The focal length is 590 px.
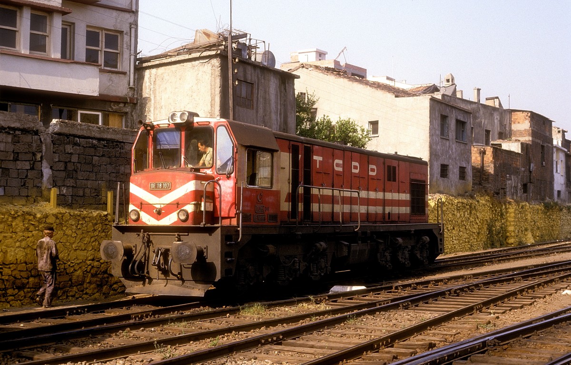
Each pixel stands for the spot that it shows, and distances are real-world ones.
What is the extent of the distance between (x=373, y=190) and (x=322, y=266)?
3.43 m

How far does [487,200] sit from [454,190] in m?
2.34

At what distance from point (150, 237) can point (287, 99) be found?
585 inches

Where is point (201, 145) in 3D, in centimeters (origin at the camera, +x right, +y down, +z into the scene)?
(-156, -68, 1086)

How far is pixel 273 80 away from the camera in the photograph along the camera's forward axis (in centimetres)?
2378

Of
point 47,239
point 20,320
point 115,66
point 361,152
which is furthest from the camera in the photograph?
point 115,66

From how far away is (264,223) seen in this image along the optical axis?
1133cm

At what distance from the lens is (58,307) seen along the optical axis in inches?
422

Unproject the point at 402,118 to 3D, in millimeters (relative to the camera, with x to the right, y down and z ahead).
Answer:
(6203, -3398, 31094)

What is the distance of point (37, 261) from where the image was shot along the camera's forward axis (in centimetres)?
1083

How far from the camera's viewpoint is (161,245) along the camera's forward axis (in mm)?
10391

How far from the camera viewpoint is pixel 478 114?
141 ft

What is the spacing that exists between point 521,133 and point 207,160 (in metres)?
41.0

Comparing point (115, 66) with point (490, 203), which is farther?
point (490, 203)

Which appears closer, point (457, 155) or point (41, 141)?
point (41, 141)

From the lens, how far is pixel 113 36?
2066 centimetres

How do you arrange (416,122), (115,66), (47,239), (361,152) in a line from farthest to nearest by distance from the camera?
1. (416,122)
2. (115,66)
3. (361,152)
4. (47,239)

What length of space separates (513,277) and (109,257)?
10.2m

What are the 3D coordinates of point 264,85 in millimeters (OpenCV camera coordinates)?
(-841, -3864, 23250)

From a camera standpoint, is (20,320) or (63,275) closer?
(20,320)

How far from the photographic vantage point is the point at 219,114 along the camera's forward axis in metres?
20.6

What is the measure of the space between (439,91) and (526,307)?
110ft

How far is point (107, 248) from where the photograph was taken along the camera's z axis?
34.6ft
